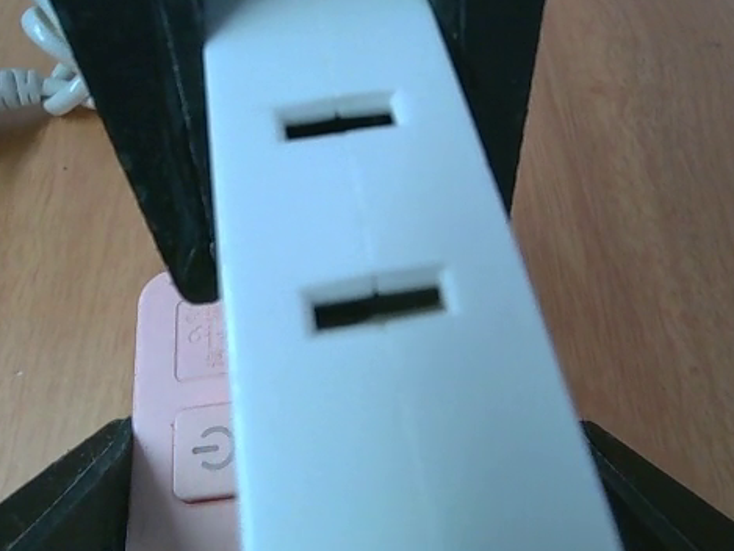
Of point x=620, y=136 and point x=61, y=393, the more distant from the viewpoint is point x=620, y=136.
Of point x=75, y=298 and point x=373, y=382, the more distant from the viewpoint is point x=75, y=298.
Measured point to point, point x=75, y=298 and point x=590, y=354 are 162 mm apart.
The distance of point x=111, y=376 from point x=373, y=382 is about 172 mm.
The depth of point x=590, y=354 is 186 mm.
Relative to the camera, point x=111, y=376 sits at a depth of 184 mm.
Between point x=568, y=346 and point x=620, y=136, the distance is 88 mm.
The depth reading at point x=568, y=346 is 187 mm.
